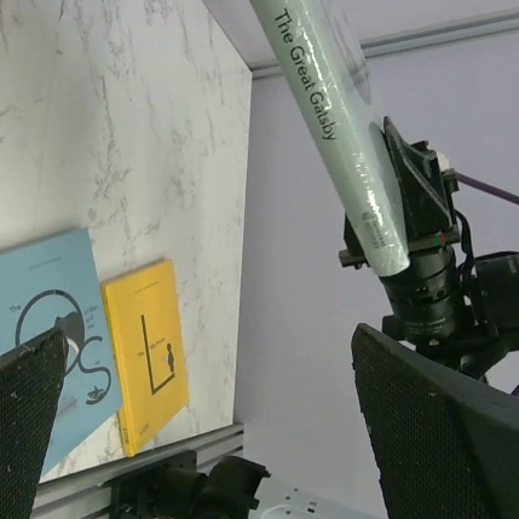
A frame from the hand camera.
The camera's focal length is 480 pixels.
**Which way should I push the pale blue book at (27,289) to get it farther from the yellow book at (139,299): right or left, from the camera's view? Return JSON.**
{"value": "left"}

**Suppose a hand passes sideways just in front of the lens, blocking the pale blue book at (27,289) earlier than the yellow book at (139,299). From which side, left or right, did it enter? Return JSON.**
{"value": "left"}

